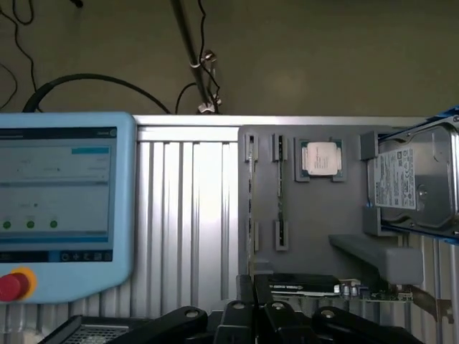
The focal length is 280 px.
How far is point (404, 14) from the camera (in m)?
1.307
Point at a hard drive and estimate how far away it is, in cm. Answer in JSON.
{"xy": [413, 172], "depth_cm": 27.2}
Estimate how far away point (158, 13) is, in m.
1.298
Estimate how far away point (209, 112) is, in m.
0.867
